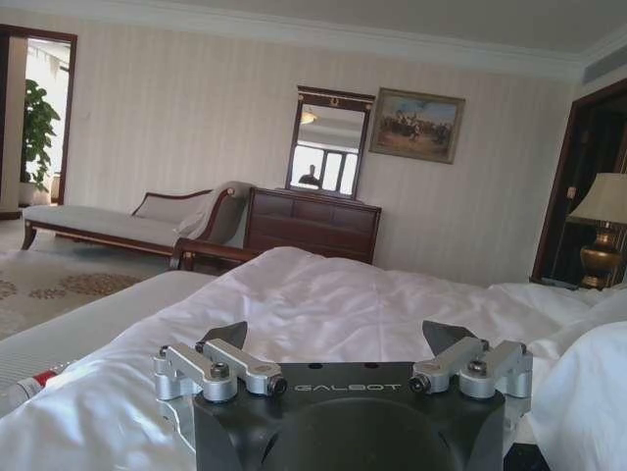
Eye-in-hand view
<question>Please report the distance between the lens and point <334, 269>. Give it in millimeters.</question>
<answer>1525</answer>
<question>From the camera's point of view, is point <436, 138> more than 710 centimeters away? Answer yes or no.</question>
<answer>no</answer>
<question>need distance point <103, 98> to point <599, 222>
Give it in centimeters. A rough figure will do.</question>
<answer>422</answer>
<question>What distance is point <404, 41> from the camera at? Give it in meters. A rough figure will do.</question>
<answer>3.47</answer>
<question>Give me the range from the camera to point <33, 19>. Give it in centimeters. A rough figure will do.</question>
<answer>372</answer>
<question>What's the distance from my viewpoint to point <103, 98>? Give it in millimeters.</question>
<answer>3748</answer>
